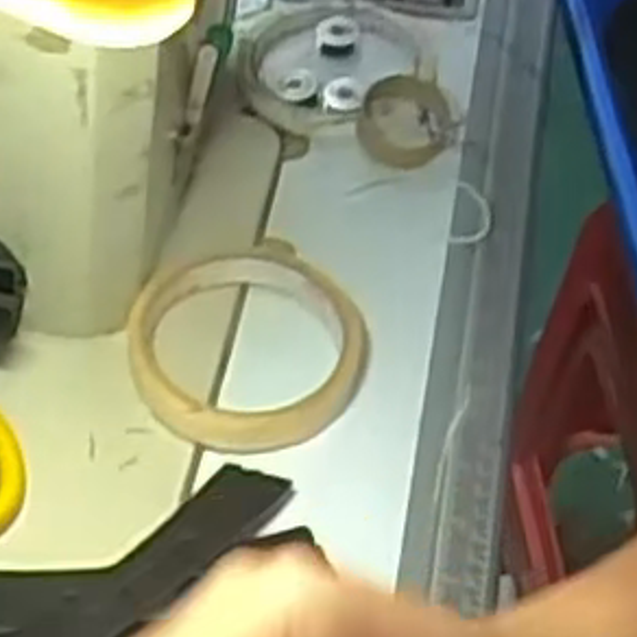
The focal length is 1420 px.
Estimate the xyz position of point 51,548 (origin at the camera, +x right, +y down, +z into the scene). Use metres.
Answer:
(-0.093, 0.080, 0.494)

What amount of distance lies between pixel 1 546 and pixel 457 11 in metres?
0.367

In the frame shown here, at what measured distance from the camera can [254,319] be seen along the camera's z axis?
59.1 centimetres

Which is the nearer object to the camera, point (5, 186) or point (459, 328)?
point (5, 186)

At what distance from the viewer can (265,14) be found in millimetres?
702

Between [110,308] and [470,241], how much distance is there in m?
0.157

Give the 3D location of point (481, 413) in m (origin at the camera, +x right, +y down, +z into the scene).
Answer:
(0.064, 0.037, 0.559)

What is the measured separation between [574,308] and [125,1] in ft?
2.670

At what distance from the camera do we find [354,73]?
0.667 meters

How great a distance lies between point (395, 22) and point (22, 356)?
270 mm

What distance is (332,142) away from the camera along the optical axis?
639 millimetres

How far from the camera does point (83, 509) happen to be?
50.5cm

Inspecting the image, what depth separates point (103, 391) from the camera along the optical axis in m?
0.543

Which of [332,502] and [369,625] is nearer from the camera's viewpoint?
[369,625]

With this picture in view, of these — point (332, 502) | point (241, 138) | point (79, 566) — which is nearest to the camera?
point (79, 566)

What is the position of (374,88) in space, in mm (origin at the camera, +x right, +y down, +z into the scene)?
(25, -104, 641)

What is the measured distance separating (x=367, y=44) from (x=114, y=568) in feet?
1.000

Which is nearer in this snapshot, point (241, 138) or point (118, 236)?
point (118, 236)

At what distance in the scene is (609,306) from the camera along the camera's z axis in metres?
1.049

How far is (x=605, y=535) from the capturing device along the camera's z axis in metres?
1.414

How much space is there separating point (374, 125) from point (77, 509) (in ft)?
0.754

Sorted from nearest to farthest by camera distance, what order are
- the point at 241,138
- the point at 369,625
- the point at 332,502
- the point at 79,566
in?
the point at 369,625, the point at 79,566, the point at 332,502, the point at 241,138

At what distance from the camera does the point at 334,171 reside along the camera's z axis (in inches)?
24.70
